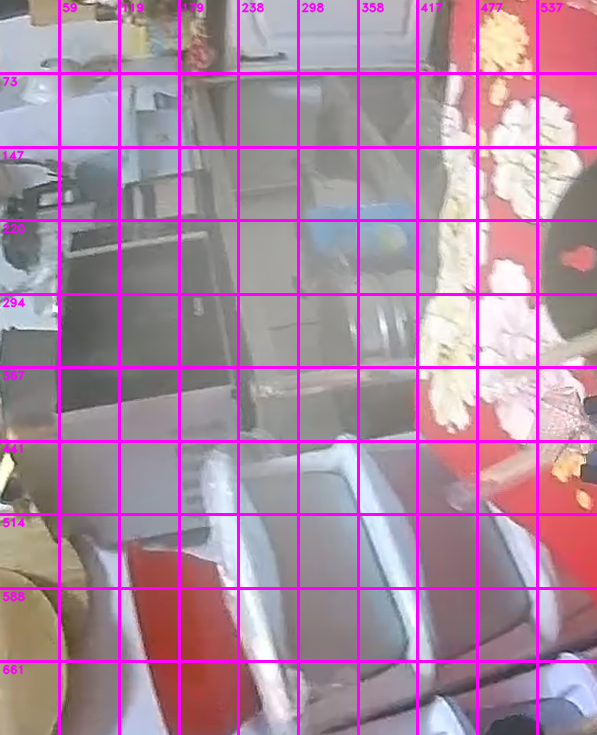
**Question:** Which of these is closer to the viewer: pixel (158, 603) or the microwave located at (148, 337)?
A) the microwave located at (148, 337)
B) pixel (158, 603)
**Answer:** B

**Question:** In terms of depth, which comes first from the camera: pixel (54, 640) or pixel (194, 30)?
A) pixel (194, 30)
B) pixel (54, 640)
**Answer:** B

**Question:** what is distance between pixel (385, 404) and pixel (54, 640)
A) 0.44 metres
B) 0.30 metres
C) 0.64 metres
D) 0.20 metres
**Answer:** C

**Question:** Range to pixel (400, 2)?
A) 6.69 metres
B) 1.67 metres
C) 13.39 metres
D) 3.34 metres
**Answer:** B

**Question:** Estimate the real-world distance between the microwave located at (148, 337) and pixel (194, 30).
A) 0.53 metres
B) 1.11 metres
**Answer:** B

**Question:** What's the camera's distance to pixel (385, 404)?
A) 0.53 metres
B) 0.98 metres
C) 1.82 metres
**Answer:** B

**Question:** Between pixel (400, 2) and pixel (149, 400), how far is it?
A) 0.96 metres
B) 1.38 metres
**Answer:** B

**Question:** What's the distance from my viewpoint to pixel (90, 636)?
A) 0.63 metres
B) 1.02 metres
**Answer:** B

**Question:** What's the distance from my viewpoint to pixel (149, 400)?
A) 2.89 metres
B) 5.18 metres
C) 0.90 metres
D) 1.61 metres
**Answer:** C

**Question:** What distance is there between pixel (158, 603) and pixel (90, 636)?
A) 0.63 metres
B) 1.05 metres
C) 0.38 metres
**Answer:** C

